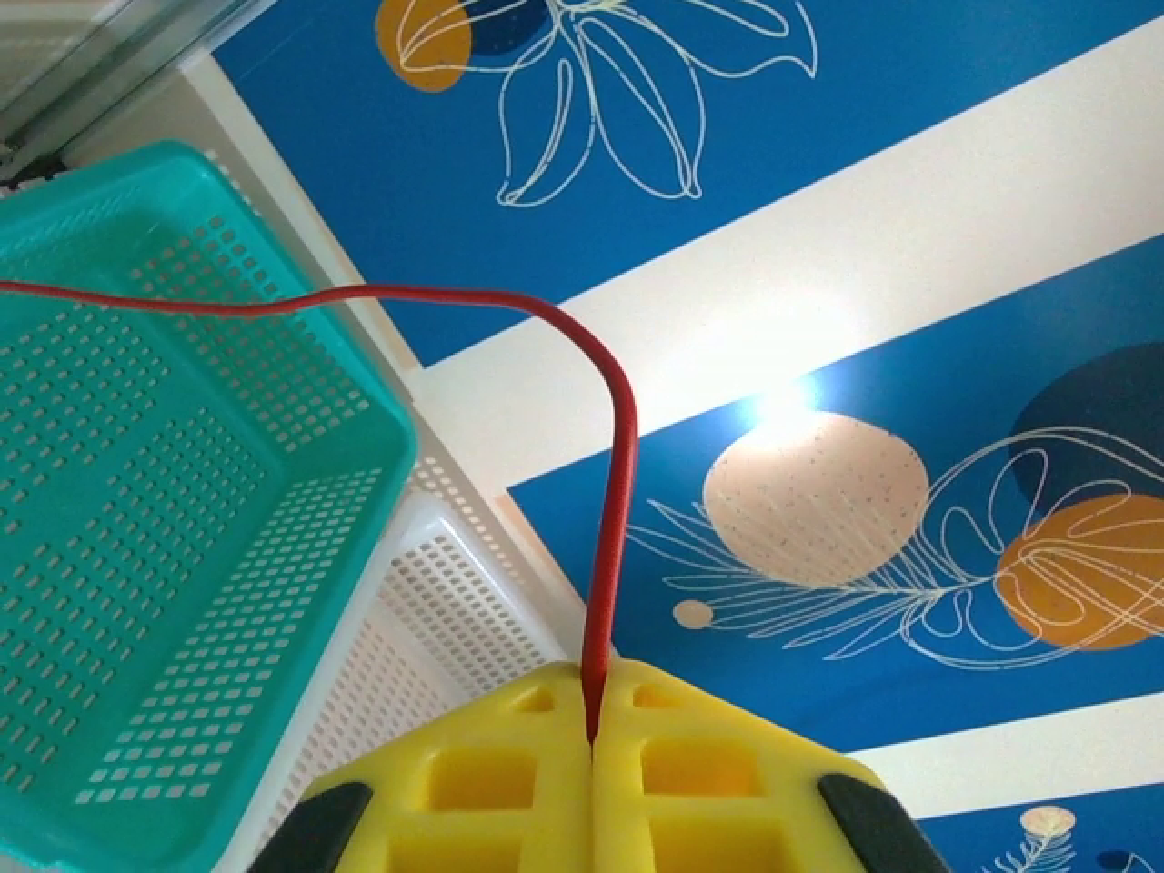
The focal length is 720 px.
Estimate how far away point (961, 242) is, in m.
0.456
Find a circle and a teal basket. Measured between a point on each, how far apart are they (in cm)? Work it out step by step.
Circle: pixel (813, 501), depth: about 57.1 cm
Teal basket: pixel (204, 471), depth: about 48.9 cm
Offset in the image plane: about 44.6 cm
Depth offset = 57.1 - 48.9 = 8.2 cm
Distance = sqrt(offset in the image plane^2 + depth offset^2) = sqrt(44.6^2 + 8.2^2) = 45.3 cm
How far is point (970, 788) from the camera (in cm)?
71.5
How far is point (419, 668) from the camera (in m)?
0.609
